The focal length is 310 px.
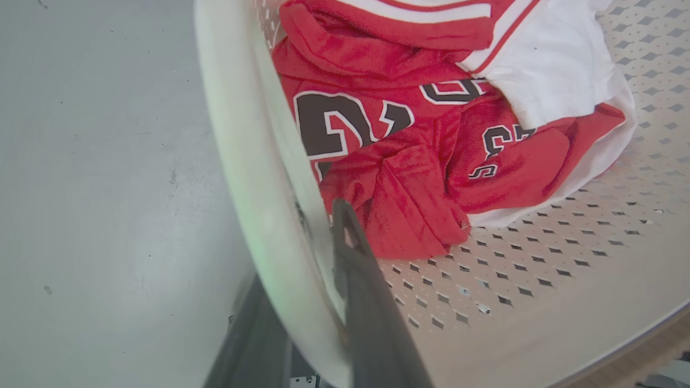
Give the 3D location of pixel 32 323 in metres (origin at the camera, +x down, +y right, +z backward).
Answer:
(0.191, -0.458, -0.402)

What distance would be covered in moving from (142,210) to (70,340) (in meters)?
0.212

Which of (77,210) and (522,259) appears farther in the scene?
(77,210)

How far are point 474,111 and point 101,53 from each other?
47.2 centimetres

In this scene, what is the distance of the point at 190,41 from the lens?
0.411 m

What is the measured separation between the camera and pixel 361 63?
20.8 cm

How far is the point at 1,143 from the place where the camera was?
14.55 inches

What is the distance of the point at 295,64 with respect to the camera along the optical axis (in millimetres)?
211

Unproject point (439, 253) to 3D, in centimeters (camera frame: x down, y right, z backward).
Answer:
(4.6, 7.2, -24.1)

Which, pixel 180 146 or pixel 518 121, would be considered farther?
pixel 180 146

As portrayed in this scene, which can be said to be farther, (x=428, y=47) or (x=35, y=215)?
(x=35, y=215)

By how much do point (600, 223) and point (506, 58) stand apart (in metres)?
0.150

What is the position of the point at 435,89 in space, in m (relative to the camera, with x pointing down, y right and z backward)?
(-0.077, 0.066, -0.228)

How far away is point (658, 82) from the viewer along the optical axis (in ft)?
0.796

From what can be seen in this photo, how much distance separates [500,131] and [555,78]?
58 millimetres

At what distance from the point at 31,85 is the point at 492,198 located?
22.54 inches

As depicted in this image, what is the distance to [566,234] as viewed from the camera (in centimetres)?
24.5

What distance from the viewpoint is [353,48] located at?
0.206 meters

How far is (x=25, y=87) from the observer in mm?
365

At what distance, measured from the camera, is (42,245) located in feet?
1.336

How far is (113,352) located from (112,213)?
19.8cm
